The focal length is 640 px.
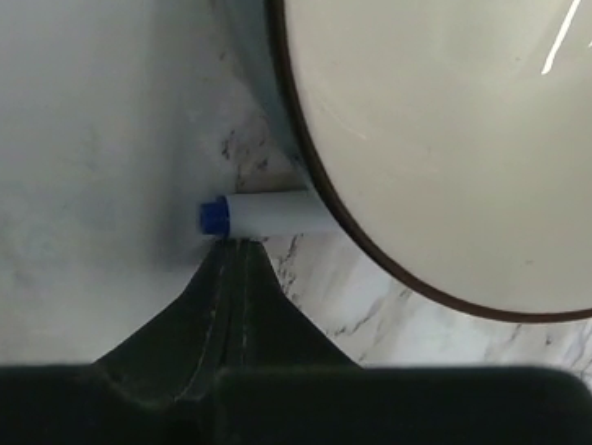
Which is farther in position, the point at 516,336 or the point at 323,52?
the point at 516,336

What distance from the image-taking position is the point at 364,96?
0.131 meters

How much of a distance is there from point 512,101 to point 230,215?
6.7 cm

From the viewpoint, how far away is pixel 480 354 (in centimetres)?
20.4

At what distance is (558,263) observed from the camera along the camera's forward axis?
0.361 feet

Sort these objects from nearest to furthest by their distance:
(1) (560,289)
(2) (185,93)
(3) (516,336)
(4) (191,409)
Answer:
(4) (191,409), (1) (560,289), (2) (185,93), (3) (516,336)

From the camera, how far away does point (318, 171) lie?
76 mm

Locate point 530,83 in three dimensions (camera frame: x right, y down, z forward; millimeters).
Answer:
(52, -31, 143)

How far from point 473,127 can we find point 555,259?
37 mm

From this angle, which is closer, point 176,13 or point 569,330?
point 176,13

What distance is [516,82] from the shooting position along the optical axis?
0.142m

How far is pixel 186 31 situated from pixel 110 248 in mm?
51

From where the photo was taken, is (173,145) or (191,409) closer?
(191,409)

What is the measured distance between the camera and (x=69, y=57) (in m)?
0.119

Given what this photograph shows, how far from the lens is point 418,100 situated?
136 mm

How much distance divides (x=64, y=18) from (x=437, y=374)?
10.6 cm

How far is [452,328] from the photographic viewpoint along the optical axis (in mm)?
193

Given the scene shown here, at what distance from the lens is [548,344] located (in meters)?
0.213

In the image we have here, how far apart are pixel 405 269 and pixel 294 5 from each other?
0.190 feet

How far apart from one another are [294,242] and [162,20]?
63mm

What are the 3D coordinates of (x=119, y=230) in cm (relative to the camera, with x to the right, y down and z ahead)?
(-3.9, 0.2, 14.1)

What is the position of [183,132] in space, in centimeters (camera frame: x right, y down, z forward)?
(-2.4, -1.9, 13.5)

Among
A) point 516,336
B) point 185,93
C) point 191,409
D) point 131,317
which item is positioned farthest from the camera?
point 516,336
